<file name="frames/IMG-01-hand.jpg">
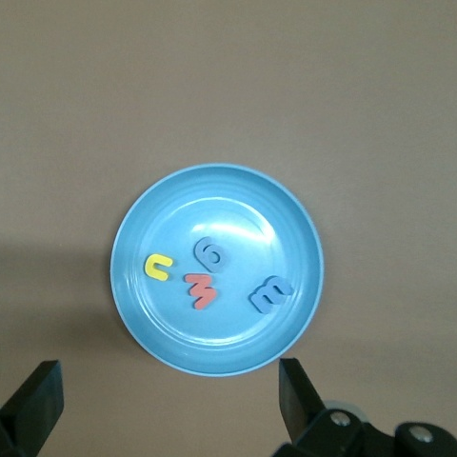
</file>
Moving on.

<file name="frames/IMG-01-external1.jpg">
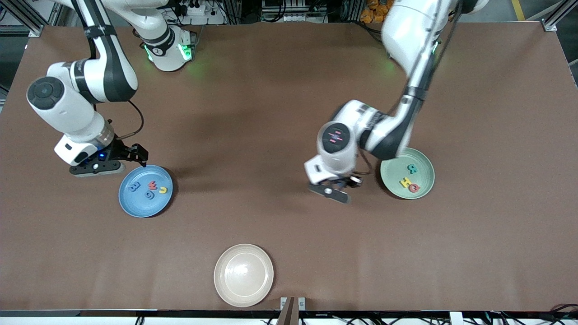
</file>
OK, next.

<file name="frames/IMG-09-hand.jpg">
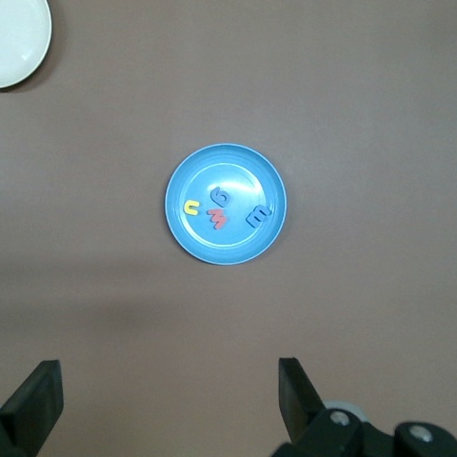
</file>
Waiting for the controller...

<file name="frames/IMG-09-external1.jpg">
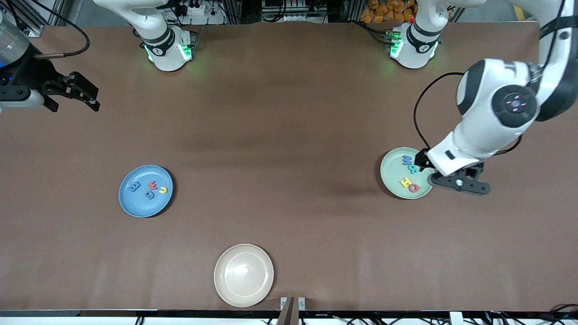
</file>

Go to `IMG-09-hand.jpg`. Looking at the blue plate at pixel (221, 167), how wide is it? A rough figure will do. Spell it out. twenty centimetres
